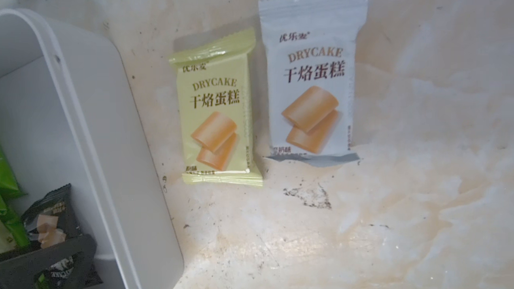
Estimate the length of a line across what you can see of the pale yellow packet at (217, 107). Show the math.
Real size: about 4.4 cm
Opposite edges: (179, 109), (251, 106)
Size in the image = sqrt((251 - 179)^2 + (109 - 106)^2) = 72 px
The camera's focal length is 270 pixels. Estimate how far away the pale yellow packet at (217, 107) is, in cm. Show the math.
Depth = focal length * real size / size in the image = 270 * 4.4 / 72 = 16.5 cm
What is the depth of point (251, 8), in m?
0.15
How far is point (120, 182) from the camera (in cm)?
15.8
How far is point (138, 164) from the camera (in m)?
0.18
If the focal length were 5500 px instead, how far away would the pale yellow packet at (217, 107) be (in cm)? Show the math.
Depth = focal length * real size / size in the image = 5500 * 4.4 / 72 = 336.1 cm
